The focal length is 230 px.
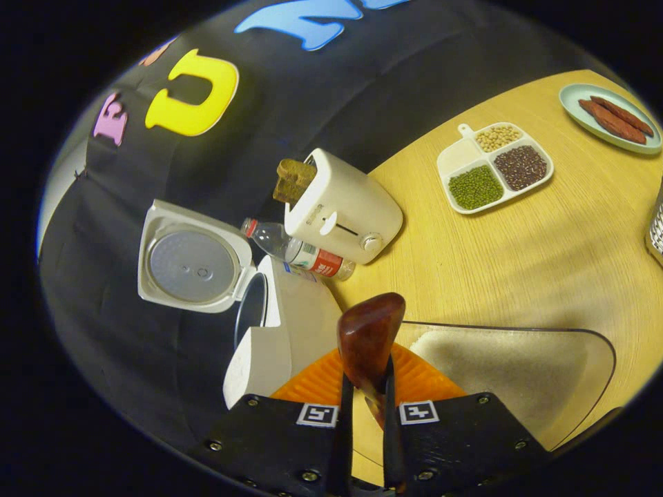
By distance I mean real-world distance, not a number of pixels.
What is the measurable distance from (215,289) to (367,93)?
1.911 ft

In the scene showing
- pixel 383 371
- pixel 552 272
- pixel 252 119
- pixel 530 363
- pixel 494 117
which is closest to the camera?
pixel 383 371

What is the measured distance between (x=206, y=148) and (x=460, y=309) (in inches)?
29.09

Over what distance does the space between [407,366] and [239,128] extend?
0.644m

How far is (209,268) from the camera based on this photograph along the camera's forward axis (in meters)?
0.389

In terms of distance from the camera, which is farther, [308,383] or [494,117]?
[494,117]

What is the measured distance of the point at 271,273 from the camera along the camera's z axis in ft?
1.068

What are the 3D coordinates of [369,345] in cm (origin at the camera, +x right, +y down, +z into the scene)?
(1.4, 4.4, 8.1)

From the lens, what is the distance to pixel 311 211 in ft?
0.955

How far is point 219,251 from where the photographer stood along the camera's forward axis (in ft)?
1.242

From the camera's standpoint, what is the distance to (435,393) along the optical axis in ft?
0.231

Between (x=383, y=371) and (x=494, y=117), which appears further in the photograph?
(x=494, y=117)

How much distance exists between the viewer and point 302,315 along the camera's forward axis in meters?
0.265

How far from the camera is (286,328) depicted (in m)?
0.226

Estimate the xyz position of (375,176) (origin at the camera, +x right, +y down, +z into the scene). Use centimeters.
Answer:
(9.9, -19.4, 49.2)

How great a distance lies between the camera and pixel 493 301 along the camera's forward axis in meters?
0.186

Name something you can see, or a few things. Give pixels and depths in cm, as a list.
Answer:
- tabletop [544,241]: 15.1 cm
- toaster [343,207]: 29.1 cm

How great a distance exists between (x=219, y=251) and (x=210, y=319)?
1.007 metres
